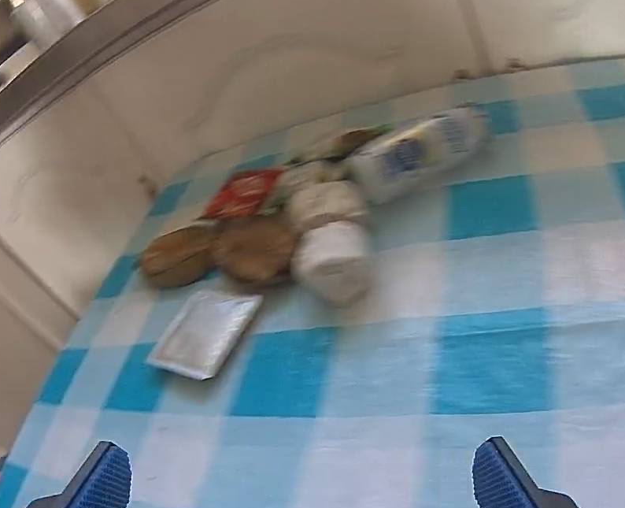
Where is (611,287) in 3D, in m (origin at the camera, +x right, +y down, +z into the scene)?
(0.145, 0.012, 0.204)

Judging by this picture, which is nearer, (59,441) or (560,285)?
(560,285)

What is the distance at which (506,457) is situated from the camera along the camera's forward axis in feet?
0.306

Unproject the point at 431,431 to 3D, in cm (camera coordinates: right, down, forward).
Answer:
(5.2, 7.5, 19.3)

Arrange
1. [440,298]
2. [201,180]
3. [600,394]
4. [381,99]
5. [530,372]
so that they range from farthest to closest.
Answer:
[201,180] → [381,99] → [440,298] → [530,372] → [600,394]

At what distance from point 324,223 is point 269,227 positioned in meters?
0.051

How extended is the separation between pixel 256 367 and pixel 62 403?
0.178 metres

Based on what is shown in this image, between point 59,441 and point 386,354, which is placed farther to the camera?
point 59,441

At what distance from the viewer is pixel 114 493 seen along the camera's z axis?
0.308ft

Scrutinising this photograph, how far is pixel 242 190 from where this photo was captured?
0.402 meters

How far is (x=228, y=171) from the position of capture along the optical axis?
0.492 metres

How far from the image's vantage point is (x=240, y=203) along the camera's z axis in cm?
39.5

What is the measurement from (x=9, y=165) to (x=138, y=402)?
1.760 feet

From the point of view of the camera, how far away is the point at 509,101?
368 mm

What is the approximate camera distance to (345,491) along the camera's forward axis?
0.189m

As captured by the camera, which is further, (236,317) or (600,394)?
(236,317)

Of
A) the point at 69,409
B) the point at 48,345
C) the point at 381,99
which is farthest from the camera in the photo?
the point at 48,345

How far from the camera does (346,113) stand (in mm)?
472

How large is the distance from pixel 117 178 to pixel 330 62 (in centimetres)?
32.9

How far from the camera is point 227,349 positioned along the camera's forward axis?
0.919 feet

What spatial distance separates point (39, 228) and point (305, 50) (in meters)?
0.539

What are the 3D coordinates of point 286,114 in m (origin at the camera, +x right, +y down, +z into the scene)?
(-0.026, -0.148, 0.500)

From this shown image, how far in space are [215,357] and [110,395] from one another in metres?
0.097
